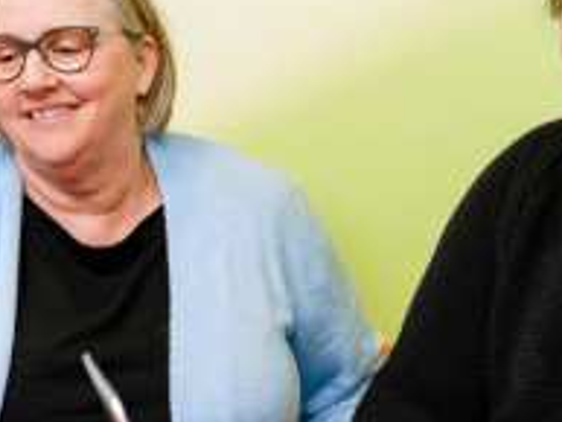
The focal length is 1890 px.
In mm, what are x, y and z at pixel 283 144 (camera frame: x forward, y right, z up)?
(2874, 5, 101)

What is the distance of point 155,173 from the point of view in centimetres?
249

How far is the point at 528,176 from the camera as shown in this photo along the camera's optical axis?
203 cm

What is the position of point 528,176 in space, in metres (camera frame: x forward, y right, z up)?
(2.03, 0.27, 0.04)

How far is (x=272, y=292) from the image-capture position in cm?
242

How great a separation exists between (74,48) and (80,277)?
293 millimetres

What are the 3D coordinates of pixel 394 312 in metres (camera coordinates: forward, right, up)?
(2.85, 0.17, -0.15)

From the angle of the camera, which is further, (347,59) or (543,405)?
(347,59)

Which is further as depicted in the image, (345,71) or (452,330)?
(345,71)

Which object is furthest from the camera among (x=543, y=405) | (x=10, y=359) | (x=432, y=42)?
(x=432, y=42)

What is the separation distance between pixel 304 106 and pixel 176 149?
40cm

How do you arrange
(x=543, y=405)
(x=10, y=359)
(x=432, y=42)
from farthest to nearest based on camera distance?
(x=432, y=42), (x=10, y=359), (x=543, y=405)

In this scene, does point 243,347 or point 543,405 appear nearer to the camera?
point 543,405

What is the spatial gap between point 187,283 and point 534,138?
1.73ft

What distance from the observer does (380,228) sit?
9.32 feet

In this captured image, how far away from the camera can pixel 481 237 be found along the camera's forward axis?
2.03 metres

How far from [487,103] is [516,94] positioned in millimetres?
45

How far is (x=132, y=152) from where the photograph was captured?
246 centimetres

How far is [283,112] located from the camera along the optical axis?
2.87 meters

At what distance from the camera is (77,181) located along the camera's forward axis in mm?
2415

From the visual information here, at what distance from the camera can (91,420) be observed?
229 centimetres

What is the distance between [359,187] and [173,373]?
2.05ft

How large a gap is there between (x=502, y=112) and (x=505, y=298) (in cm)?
84
